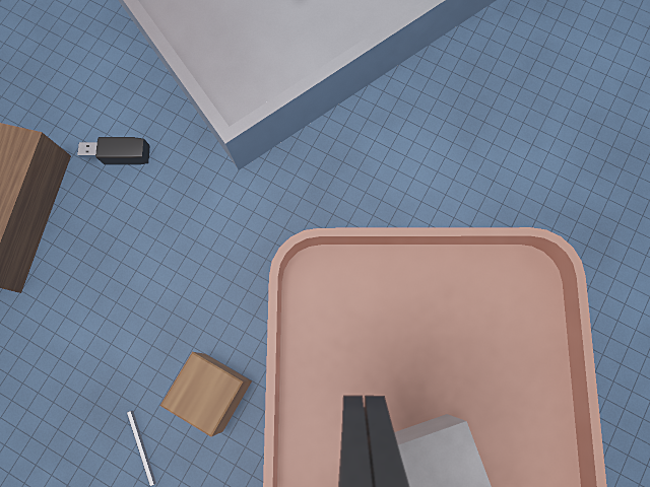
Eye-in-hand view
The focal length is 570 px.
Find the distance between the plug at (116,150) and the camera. ~327 millimeters
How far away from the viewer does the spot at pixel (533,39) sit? ~350 millimeters
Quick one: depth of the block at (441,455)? ~248 millimeters
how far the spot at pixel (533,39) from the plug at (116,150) ~260 millimeters
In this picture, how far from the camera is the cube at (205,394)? ~278 millimeters
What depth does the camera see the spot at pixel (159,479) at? ~298 millimeters
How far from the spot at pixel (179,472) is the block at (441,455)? ~140 millimeters
